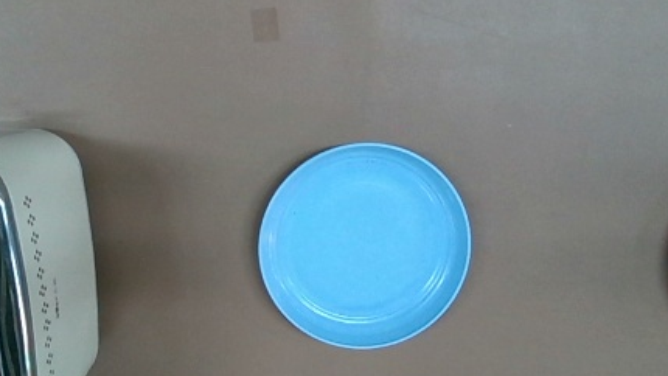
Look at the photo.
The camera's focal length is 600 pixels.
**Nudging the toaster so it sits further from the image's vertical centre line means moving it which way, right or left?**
Left.

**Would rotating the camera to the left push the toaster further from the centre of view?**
No.

